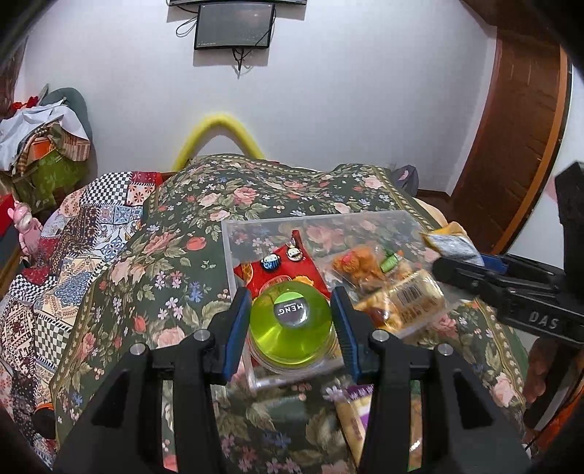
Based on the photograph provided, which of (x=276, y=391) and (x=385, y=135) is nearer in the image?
(x=276, y=391)

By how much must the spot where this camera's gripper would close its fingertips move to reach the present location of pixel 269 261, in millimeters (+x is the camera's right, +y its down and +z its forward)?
(-21, -12, 71)

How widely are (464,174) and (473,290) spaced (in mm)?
2232

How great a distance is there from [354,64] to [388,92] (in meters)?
0.319

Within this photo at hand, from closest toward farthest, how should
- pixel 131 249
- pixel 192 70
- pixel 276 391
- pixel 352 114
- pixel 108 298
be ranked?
pixel 276 391 < pixel 108 298 < pixel 131 249 < pixel 192 70 < pixel 352 114

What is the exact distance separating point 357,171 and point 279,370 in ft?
1.856

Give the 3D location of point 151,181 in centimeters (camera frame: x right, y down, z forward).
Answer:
(-50.2, -19.3, 66.3)

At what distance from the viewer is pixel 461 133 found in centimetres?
147.4

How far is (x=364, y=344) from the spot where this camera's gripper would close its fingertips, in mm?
62

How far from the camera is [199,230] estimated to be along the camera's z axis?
1.022 ft

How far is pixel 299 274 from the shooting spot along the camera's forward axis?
0.194 m

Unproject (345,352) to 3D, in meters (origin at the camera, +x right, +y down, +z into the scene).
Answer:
(0.021, 0.047, 0.080)

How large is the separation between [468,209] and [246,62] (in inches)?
84.76

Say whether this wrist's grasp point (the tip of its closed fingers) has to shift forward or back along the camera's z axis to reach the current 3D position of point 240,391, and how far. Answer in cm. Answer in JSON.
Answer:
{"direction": "forward", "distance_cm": 4.0}

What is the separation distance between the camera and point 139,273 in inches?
9.55

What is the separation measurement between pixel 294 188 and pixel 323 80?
988 mm

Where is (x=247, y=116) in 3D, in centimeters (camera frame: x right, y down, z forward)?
(-26.7, -69.8, 115.9)

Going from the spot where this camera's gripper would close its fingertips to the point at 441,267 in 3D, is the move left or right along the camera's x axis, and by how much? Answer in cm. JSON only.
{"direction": "right", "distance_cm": 10.4}

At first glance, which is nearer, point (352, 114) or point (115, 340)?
point (115, 340)

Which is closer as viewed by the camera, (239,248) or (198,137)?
(239,248)

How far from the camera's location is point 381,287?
23.7 centimetres

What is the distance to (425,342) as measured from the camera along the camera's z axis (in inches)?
8.54

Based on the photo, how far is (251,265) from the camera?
0.208 metres

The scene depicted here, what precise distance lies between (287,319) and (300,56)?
136.5 centimetres

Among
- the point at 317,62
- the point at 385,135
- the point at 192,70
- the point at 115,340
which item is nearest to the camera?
the point at 115,340

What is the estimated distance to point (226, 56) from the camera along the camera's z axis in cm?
88.5

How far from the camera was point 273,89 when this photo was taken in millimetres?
1083
